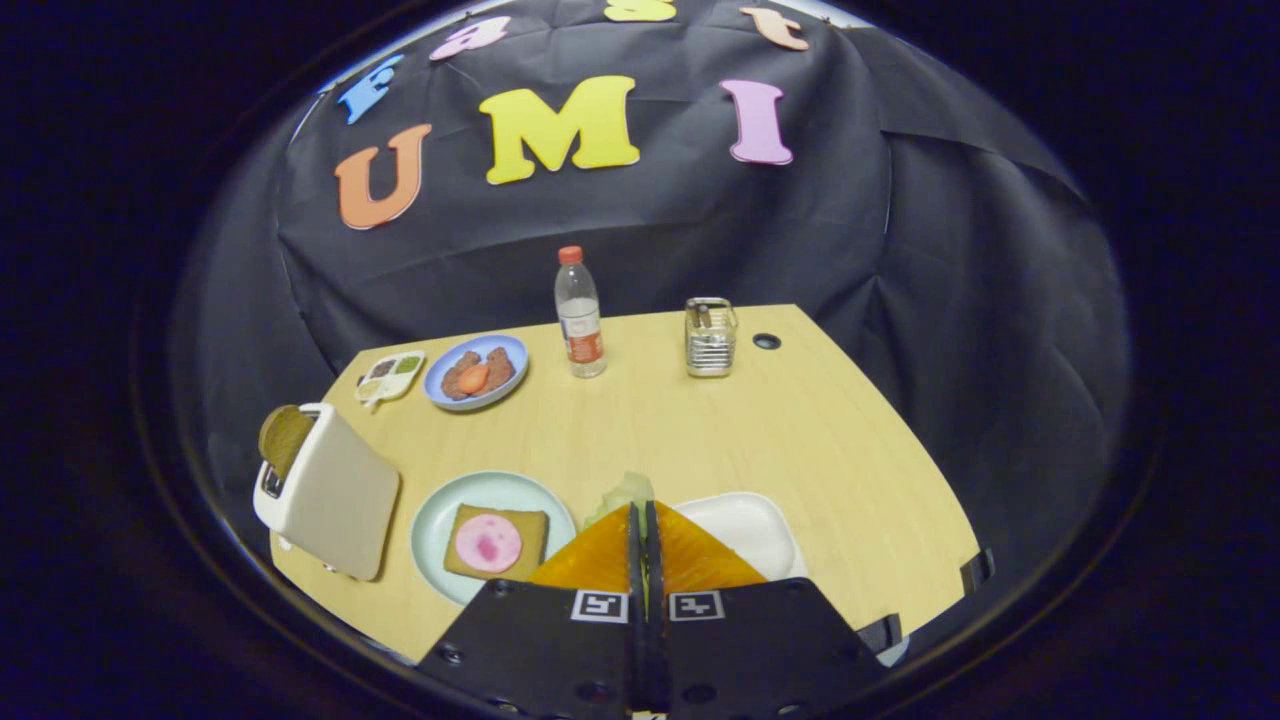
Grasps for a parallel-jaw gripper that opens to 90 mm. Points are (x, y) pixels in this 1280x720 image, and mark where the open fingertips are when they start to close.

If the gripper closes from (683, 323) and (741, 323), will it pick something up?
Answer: Yes

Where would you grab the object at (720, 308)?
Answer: [[683, 325], [739, 324]]

